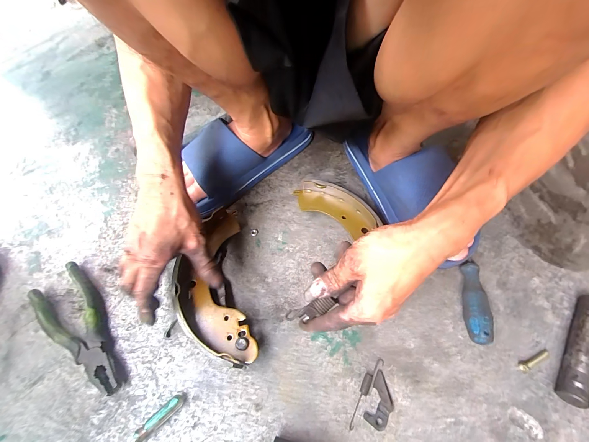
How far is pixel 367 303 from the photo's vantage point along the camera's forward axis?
22.9cm

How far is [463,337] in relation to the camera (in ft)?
1.05

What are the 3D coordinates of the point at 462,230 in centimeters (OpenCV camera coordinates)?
(13.7, 0.8, 21.9)

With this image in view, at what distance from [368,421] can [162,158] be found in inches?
14.07

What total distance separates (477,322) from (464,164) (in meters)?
0.18

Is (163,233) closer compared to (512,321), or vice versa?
(163,233)

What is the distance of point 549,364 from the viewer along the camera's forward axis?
0.30 meters

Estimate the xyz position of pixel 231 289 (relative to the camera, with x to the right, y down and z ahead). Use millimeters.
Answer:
(-86, 94, 370)

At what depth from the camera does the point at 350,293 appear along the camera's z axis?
27.0 centimetres

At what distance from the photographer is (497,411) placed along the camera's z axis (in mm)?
283

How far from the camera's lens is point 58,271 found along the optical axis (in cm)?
40.2

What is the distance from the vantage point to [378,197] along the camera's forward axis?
0.41m

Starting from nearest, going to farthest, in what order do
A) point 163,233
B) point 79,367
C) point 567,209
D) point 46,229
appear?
point 163,233
point 79,367
point 567,209
point 46,229

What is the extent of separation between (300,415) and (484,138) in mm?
336

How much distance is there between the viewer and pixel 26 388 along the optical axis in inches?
12.79

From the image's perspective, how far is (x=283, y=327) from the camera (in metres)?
0.34

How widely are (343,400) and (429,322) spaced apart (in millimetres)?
139

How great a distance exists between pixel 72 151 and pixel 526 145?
0.71m

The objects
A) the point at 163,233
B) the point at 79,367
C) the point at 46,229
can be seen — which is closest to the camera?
the point at 163,233

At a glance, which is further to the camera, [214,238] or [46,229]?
[46,229]

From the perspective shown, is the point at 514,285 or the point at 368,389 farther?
the point at 514,285

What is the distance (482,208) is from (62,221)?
589 millimetres

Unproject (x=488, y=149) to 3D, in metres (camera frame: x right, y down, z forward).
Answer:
(0.174, -0.064, 0.242)
